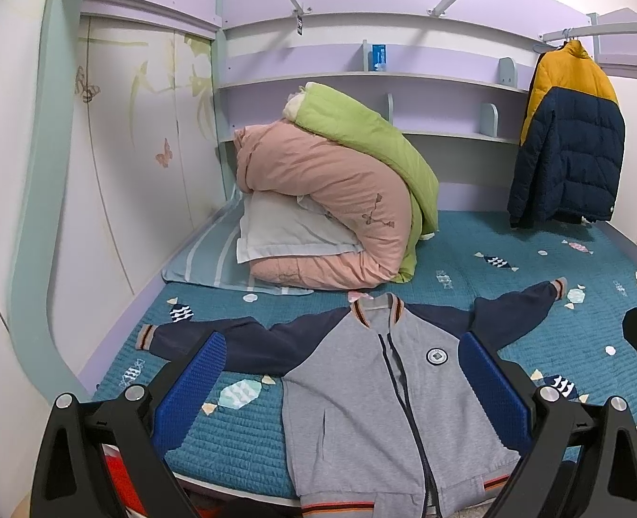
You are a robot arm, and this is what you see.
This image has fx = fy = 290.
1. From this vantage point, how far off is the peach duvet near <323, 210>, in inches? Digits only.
31.7
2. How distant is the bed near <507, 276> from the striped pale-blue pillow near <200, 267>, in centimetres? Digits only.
99.2
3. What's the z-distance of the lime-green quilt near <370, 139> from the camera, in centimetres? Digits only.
77.9
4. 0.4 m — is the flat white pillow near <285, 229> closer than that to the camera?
No
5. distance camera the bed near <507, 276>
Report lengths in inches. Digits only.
31.8
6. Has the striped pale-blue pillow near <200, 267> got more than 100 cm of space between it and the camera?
No
